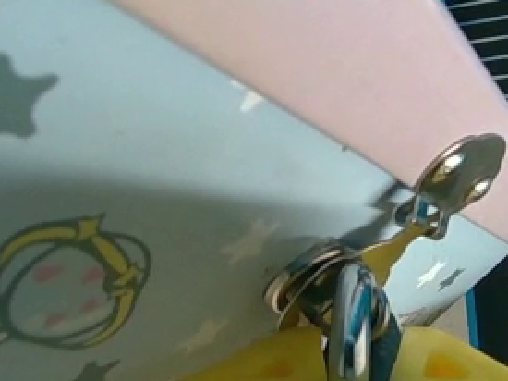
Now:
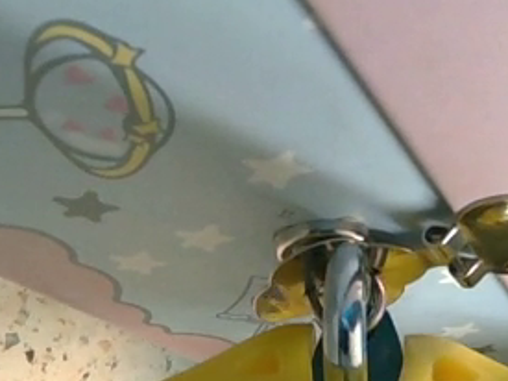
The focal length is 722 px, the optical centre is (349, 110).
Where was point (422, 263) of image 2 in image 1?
moved
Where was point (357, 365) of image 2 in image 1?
moved
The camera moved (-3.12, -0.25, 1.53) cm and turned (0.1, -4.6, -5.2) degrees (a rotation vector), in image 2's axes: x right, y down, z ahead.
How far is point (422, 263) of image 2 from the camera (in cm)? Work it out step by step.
Same point in image 1: it moved, so can't triangulate
Depth by eye ≈ 9.1 cm
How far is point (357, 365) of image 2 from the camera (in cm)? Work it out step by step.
Same point in image 1: it moved, so can't triangulate
Depth by eye ≈ 7.3 cm
